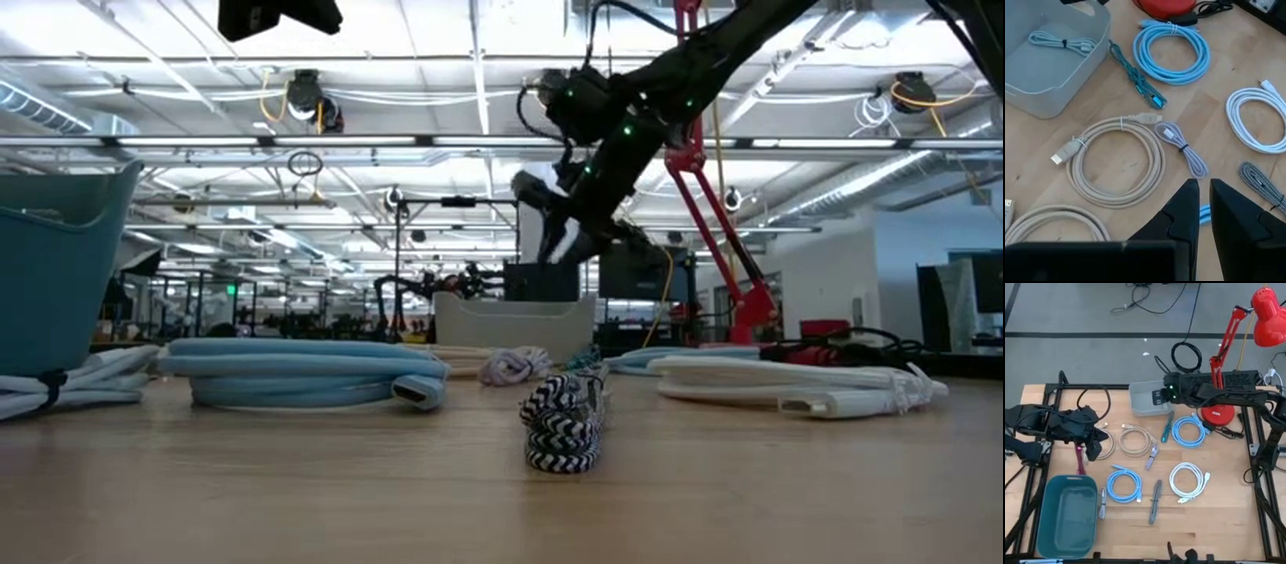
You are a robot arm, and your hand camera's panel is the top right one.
**Question:** What do the fingertips have to move, sideways, up/down and forward/back, to reach the grey bin located at column 1022, row 66 (inches)? Answer in a sentence.
**Answer:** Reaching the grey bin located at column 1022, row 66 means the fingers travel 10.5 in left, 1.3 in up and 13.0 in forward.

